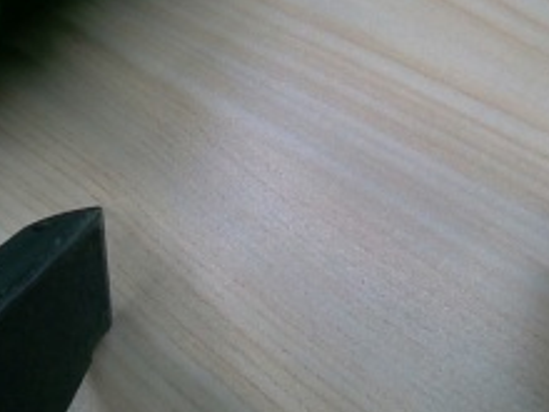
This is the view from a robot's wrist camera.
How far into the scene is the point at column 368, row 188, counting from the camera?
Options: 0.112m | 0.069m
0.112m
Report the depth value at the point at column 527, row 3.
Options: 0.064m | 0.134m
0.134m
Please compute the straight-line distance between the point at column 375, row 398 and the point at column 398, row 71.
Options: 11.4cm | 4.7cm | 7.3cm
7.3cm
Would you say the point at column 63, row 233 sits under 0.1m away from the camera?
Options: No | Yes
Yes
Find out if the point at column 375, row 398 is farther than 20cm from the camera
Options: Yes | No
No
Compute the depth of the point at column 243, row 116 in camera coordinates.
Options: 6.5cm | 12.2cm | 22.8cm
12.2cm
